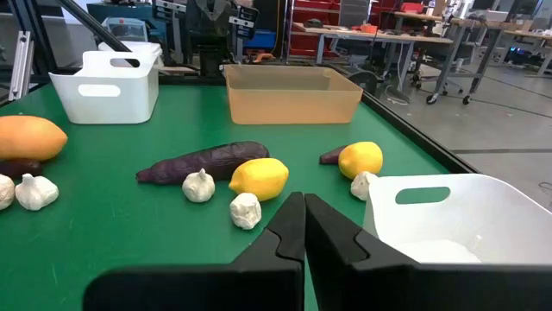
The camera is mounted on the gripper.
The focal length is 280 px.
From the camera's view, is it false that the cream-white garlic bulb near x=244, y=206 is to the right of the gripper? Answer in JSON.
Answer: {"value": "yes"}
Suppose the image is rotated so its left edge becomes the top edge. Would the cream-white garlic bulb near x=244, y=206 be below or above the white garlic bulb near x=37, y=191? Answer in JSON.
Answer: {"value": "below"}
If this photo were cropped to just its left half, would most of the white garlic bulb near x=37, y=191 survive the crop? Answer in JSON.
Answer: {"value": "yes"}
